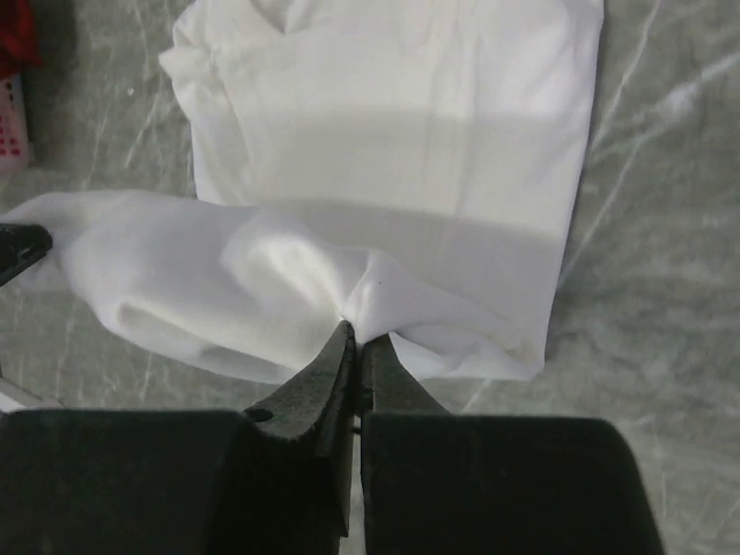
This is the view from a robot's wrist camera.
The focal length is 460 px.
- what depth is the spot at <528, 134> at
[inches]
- 10.0 in
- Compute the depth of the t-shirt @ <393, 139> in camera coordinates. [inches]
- 11.5 in
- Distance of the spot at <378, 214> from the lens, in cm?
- 30.7 cm
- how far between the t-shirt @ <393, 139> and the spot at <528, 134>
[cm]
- 8.4 cm
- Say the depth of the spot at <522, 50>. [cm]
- 24.7 cm
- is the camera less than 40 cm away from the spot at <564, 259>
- yes
